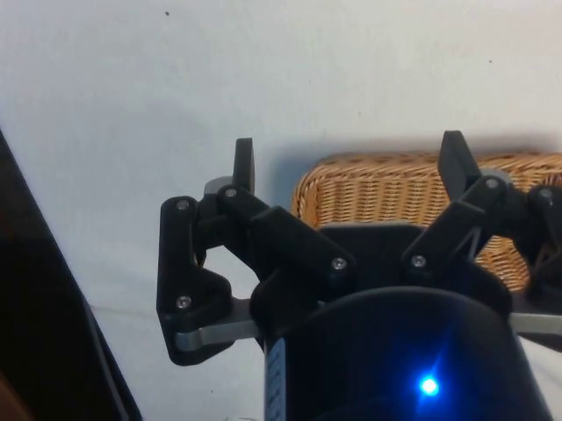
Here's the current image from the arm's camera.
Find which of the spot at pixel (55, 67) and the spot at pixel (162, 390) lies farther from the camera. The spot at pixel (162, 390) sits farther back.
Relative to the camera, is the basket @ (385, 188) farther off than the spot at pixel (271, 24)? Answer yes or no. Yes
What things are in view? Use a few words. Black gripper, wicker basket, white surface
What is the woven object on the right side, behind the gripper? It is a brown wicker basket.
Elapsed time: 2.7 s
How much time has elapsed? The elapsed time is 2.7 s.
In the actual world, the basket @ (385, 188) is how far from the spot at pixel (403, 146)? It comes to 4.7 centimeters.
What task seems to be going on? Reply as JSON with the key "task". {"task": "moving the gripper over a basket, possibly to pick or place something"}
